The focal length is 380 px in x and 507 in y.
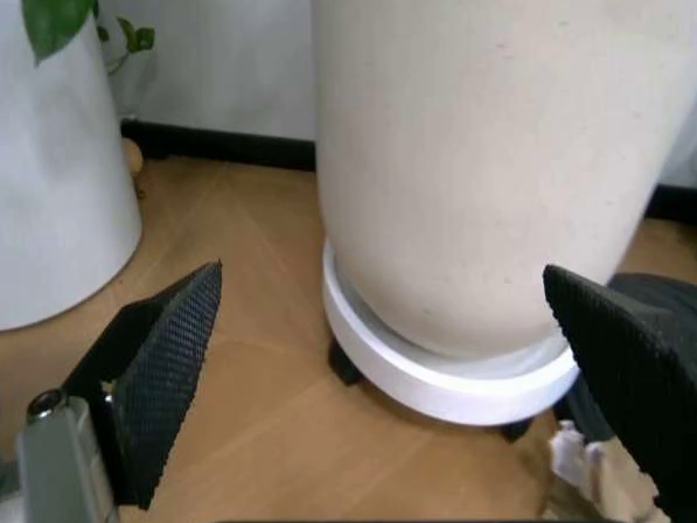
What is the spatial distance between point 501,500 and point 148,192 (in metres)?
0.85

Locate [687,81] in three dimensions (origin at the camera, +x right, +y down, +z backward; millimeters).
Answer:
(251, -100, -281)

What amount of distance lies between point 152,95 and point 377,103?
0.82 m

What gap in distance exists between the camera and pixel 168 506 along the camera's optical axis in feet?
1.46

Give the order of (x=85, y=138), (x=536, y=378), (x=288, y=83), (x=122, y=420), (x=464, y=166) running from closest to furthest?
(x=122, y=420) < (x=464, y=166) < (x=536, y=378) < (x=85, y=138) < (x=288, y=83)

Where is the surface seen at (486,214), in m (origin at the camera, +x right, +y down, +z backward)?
(0.119, -0.031, -0.326)

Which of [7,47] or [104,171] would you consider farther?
[104,171]

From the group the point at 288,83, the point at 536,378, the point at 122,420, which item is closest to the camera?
the point at 122,420

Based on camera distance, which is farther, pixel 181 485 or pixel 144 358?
pixel 181 485

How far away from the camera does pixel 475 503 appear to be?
18.03 inches

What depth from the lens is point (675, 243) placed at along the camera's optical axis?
2.595 ft

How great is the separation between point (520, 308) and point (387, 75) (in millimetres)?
213

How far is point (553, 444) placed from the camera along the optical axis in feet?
1.47

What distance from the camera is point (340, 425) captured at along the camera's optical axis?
519 millimetres

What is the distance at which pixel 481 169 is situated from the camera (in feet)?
1.01

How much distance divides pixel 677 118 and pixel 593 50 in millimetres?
103

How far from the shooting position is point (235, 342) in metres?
0.60

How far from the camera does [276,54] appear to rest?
2.760 feet

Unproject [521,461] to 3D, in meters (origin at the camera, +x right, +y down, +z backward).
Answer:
(0.228, 0.198, -0.493)

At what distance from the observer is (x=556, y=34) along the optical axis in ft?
0.84

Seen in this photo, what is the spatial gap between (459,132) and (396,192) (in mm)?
76

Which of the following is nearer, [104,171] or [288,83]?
[104,171]

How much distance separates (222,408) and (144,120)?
714 mm
